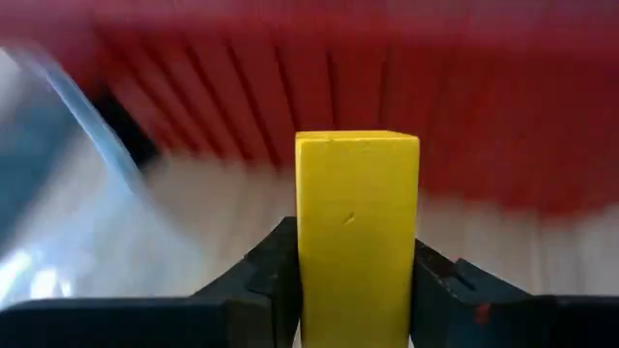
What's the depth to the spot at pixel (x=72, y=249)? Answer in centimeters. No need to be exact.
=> Maybe 32 cm.
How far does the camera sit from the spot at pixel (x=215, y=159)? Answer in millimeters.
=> The spot at pixel (x=215, y=159) sits about 346 mm away.
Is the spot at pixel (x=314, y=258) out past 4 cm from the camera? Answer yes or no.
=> yes
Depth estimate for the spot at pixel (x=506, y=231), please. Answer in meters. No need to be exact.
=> Estimated at 0.28 m.
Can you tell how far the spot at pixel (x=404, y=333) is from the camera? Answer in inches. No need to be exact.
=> The depth is 3 in.
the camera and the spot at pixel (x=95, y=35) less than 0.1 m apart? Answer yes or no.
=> no
